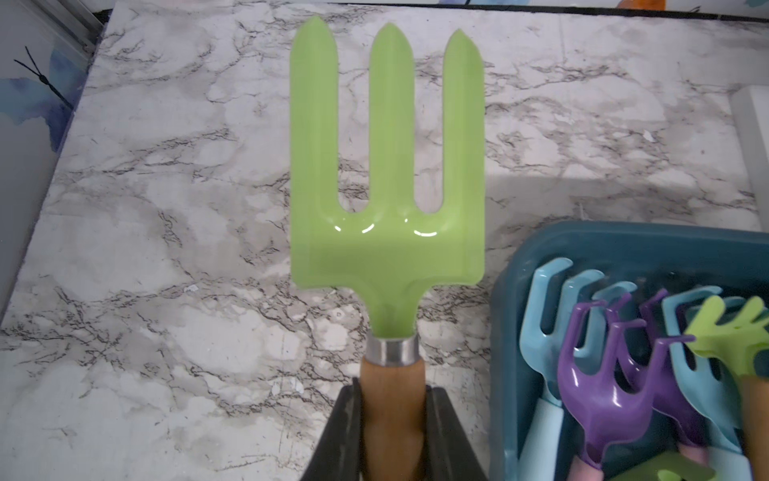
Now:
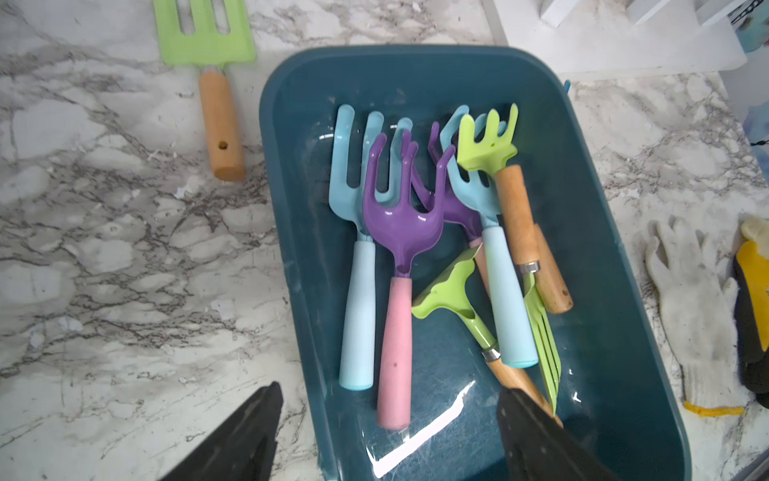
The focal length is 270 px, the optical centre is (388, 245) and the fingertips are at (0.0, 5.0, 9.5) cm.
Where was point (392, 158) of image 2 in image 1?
[593, 308]
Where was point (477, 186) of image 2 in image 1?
[705, 377]
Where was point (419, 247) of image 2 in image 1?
[617, 436]
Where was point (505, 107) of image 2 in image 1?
[765, 290]
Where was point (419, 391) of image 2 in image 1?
out of view
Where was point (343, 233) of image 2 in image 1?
[529, 378]
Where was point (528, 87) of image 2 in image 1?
out of view
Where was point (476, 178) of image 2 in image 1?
[706, 367]
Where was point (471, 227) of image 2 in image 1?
[687, 425]
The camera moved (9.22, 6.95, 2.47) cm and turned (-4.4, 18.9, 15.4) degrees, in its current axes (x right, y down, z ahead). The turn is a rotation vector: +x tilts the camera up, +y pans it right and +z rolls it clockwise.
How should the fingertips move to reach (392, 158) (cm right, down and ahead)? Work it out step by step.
In image 1: (593, 308)
Lens distortion: small
Corrected for the turn = (593, 308) rotated by (4.4, -18.9, -15.4) degrees = (482, 242)
Shift in x = 482 - 392 = 90 px
Pixels from centre = 482 - 388 = 94 px
Depth = (focal length × move right - pixels from centre × move ahead) / shift = (270 × 9.22 - 94 × 2.47) / 90 = (2489.4 - 232.18) / 90 = 2257.22 / 90 = 25.1 cm
Right of the camera ≈ 0.4 cm
Down from the camera ≈ -7.6 cm
Offset = (right, down, depth) - fingertips = (0.4, -7.6, 25.1) - (0.0, 5.0, 9.5) = (0.4, -12.6, 15.6) cm
Would the fingertips close on that exact spot? no
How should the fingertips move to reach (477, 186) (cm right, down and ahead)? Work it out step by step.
In image 1: (705, 377)
Lens distortion: small, but non-square pixels can throw off triangulation
Estimated depth ≈ 24.7 cm
Right of the camera ≈ 8.2 cm
Down from the camera ≈ -5.1 cm
Offset = (right, down, depth) - fingertips = (8.2, -5.1, 24.7) - (0.0, 5.0, 9.5) = (8.2, -10.1, 15.2) cm
Would the fingertips close on that exact spot? no
